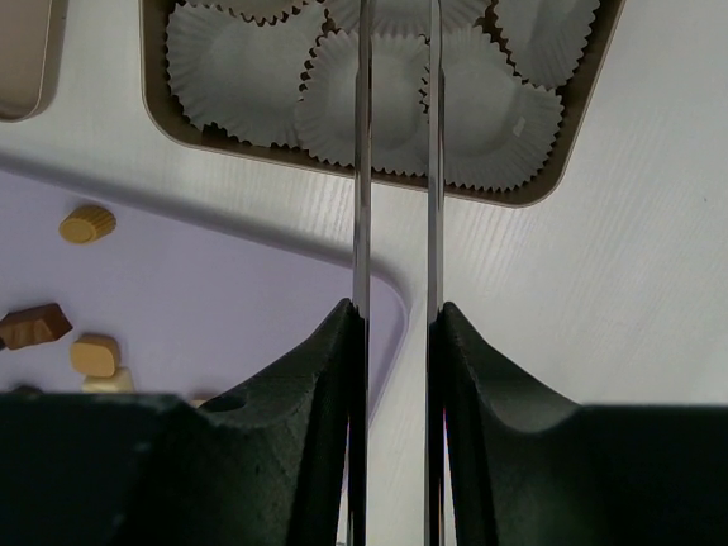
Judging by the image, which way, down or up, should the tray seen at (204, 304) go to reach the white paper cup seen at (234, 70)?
up

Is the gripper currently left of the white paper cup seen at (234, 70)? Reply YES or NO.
NO

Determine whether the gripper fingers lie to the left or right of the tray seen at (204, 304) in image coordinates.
right

